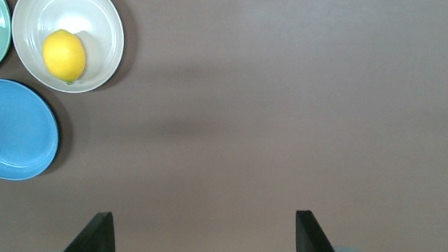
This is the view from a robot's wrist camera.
Prompt: Tell me the horizontal and vertical moves to align the end effector with the lemon seen at (x=64, y=54). In metres, please. Return JSON. Positive means right and up.
Response: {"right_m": -0.242, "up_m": 0.098}

Prompt: How far is the lemon seen at (x=64, y=54) from me, looking through this camera? In metres, please. Return JSON.
Response: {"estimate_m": 0.488}

